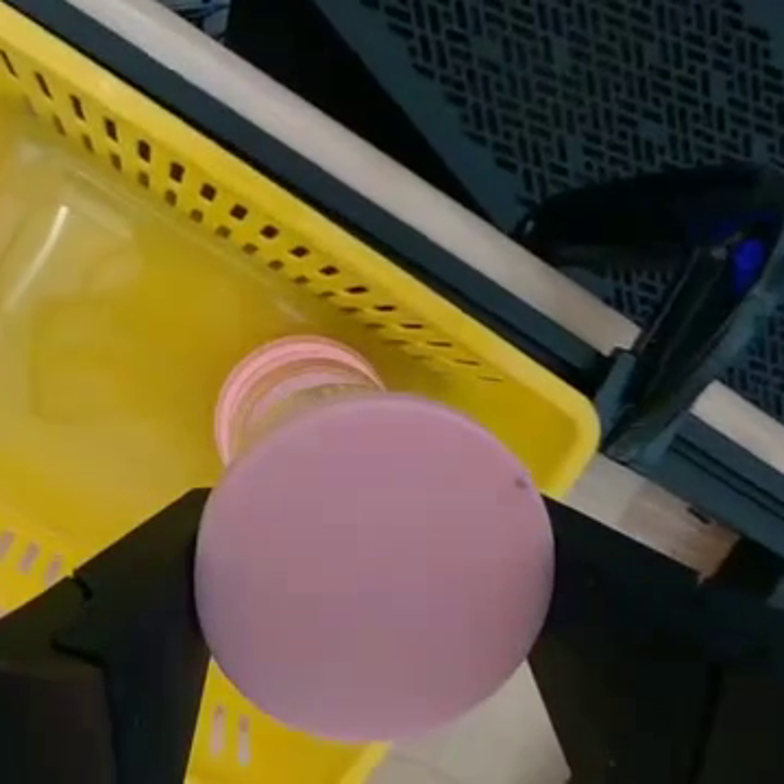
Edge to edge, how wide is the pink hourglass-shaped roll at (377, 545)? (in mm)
43
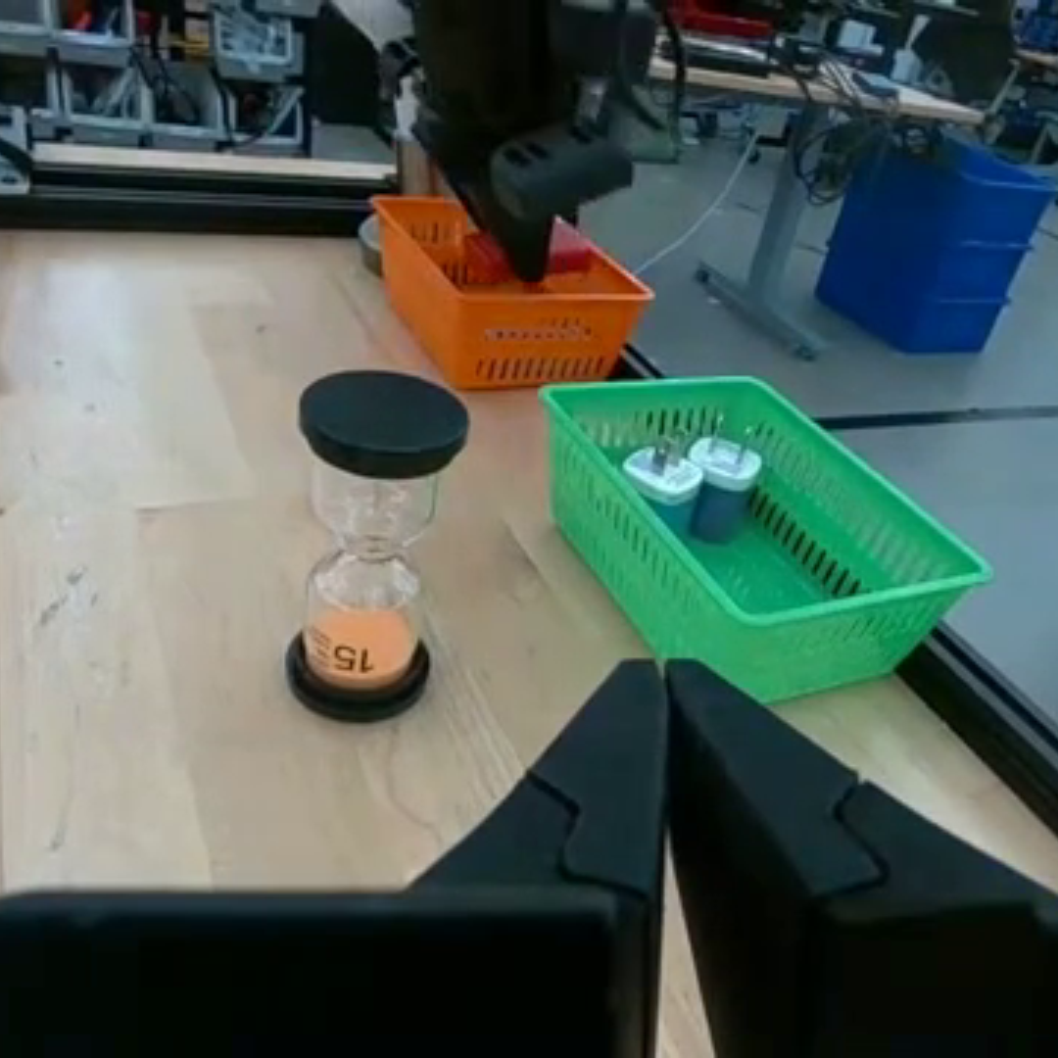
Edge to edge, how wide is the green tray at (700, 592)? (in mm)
175
